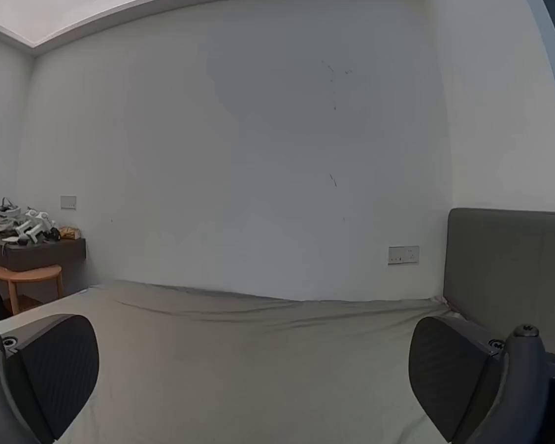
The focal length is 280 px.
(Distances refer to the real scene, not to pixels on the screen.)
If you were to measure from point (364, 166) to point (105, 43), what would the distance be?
6.722ft

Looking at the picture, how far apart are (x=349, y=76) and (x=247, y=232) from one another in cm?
103.8

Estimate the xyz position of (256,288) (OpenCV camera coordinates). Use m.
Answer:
(-0.111, 0.370, 1.525)

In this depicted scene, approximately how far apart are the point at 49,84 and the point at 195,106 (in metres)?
1.522

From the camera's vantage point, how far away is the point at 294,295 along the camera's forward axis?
1.504 meters

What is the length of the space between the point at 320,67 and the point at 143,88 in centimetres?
113.3

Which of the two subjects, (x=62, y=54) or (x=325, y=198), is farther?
(x=62, y=54)

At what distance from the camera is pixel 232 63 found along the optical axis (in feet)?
4.746

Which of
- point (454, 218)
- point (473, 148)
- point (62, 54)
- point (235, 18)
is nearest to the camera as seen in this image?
point (473, 148)

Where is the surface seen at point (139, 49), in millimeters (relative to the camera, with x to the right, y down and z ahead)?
(-944, -1173, 1507)

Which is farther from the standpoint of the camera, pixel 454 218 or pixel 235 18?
pixel 235 18

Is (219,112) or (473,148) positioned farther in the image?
(219,112)

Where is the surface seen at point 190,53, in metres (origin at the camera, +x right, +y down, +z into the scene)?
(-0.538, -1.046, 1.470)

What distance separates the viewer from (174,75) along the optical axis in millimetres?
1491

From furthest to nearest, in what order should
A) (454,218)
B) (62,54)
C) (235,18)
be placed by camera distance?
(62,54) → (235,18) → (454,218)

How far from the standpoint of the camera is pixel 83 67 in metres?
1.570

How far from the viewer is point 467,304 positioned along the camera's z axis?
108.9cm

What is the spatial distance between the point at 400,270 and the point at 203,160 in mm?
1247

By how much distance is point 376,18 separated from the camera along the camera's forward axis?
52.09 inches

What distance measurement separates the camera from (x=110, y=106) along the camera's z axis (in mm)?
1557

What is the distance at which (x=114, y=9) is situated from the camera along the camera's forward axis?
1358mm

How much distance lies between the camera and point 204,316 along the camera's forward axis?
48.66 inches

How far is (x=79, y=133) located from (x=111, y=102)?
350mm
